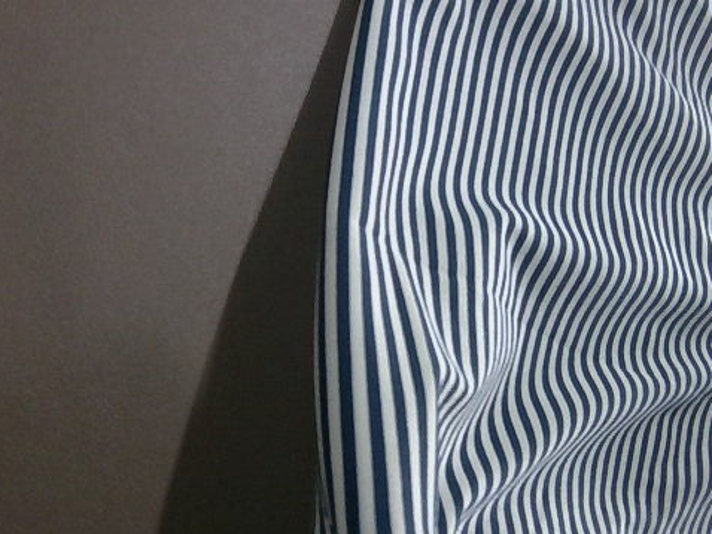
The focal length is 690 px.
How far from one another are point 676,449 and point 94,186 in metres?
0.23

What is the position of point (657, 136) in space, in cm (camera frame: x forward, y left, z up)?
(27.9, -11.9, 5.2)

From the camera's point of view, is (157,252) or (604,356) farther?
(604,356)

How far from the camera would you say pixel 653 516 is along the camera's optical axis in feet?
0.82

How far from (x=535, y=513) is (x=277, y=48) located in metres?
0.16

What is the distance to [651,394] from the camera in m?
0.25

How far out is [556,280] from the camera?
22.9 centimetres

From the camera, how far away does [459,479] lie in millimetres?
189

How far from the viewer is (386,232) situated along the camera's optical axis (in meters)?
0.17

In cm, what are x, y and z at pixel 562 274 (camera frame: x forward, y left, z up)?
(23.1, -6.8, -0.3)

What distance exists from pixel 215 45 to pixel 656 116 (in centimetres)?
18.1

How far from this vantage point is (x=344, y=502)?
4.95 inches

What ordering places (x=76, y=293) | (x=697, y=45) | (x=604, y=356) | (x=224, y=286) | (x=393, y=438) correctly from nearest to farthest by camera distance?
(x=393, y=438) → (x=76, y=293) → (x=224, y=286) → (x=604, y=356) → (x=697, y=45)

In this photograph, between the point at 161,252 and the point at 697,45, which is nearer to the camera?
the point at 161,252

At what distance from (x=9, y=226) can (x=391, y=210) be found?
0.09 meters

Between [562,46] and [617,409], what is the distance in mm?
130

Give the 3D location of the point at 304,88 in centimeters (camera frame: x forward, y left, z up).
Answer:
(19.9, 1.5, 5.1)

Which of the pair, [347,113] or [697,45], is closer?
[347,113]

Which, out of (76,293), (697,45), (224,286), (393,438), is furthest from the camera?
(697,45)

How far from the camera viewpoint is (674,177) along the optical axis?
0.929ft

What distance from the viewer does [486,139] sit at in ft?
0.74

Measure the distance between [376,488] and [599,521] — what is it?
0.14 m

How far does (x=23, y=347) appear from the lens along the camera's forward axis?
0.15 m
